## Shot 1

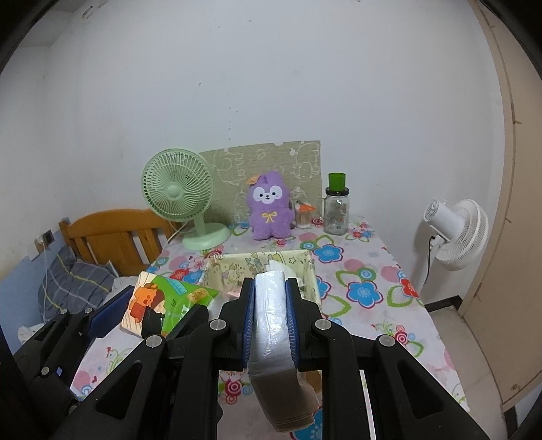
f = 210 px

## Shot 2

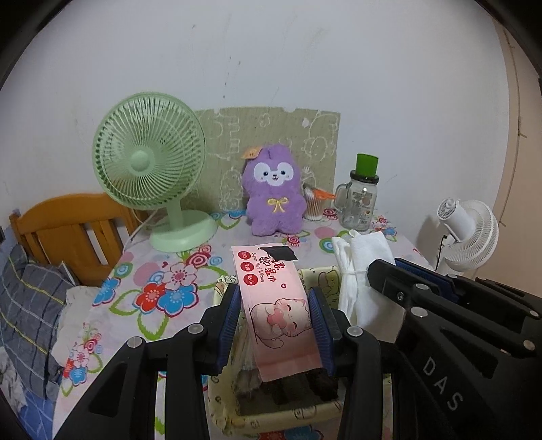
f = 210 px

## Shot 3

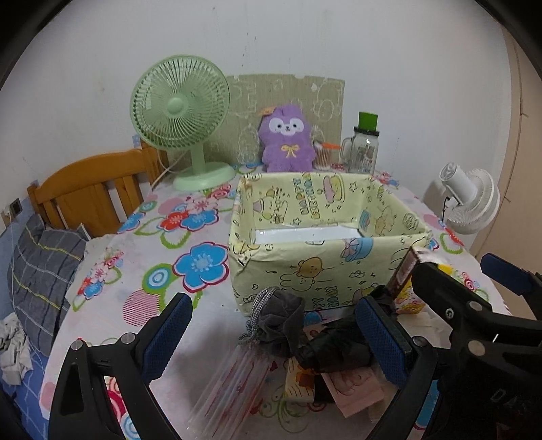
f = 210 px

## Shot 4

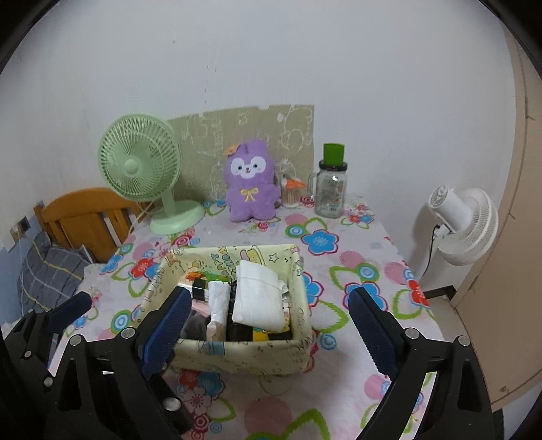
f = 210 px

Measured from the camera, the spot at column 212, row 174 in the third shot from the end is 52.1 cm away.
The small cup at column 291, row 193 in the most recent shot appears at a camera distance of 55.6 cm.
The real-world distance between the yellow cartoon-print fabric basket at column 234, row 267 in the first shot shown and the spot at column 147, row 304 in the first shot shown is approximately 29.2 cm.
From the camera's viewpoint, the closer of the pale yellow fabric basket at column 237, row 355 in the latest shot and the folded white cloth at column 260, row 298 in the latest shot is the pale yellow fabric basket.
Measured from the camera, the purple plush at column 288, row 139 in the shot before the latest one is 47.7 cm away.
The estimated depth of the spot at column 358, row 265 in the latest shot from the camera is 37.8 cm.
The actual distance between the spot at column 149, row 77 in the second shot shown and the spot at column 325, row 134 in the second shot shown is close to 49.9 cm.
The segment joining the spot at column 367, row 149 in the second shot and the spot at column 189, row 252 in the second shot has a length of 54.4 cm.
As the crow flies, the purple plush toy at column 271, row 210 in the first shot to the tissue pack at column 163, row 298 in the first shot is 52.1 cm.
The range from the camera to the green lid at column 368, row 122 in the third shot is 43.5 cm.
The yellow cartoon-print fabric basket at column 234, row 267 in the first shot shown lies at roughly 41.1 cm from the camera.
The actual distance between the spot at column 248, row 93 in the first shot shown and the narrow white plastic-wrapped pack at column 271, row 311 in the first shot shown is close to 68.7 cm.
